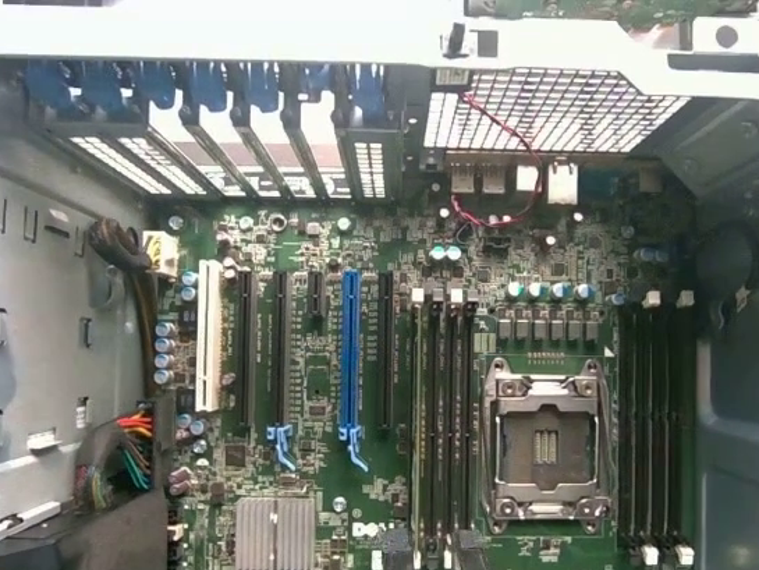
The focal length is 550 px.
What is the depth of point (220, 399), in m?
0.326
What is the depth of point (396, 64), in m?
0.183
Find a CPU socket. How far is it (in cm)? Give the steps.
Pixel: (543, 422)
Opposite edges: (545, 375), (545, 520)
Size in the image = 520 − 375 = 145 px
True size ≈ 8.5 cm
Depth = focal length × true size ÷ size in the image = 550 × 8.5 ÷ 145 = 32.2 cm
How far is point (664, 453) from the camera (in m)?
0.328
